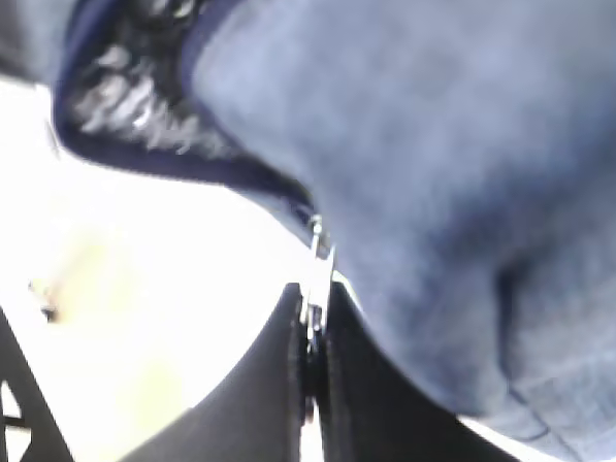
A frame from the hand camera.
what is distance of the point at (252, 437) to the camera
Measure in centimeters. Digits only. 6.4
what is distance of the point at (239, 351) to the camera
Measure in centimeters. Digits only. 26.5
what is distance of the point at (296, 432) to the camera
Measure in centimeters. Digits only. 6.5
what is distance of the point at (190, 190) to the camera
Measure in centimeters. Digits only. 32.3
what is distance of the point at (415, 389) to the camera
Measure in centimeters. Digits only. 7.8
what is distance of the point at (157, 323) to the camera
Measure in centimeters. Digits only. 31.2
